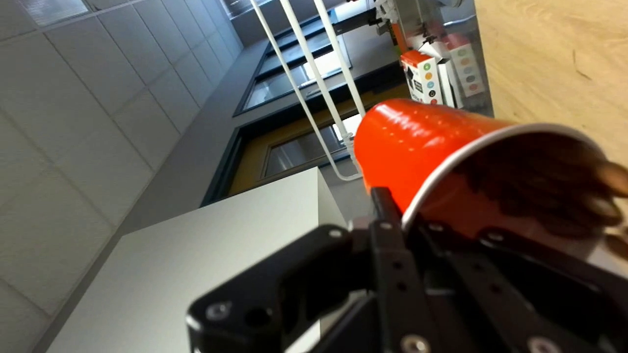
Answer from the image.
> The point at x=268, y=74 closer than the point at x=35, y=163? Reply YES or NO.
NO
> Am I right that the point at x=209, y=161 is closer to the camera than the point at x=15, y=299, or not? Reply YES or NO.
NO
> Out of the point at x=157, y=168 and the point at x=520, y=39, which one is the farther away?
the point at x=157, y=168
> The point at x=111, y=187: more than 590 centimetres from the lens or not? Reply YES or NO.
NO
